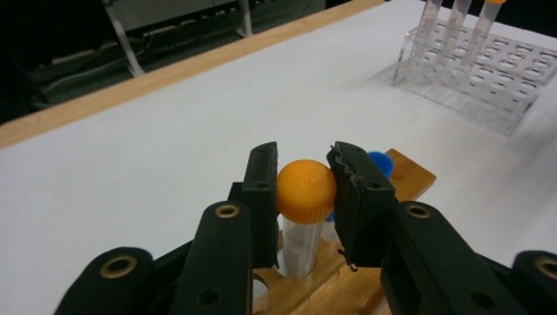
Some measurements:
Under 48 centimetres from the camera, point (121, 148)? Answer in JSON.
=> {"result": true}
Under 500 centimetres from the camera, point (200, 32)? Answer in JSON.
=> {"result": true}
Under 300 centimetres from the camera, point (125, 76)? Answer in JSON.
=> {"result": true}
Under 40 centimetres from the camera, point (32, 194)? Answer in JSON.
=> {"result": true}
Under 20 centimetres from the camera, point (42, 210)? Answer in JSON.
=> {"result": false}
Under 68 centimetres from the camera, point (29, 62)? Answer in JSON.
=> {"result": false}
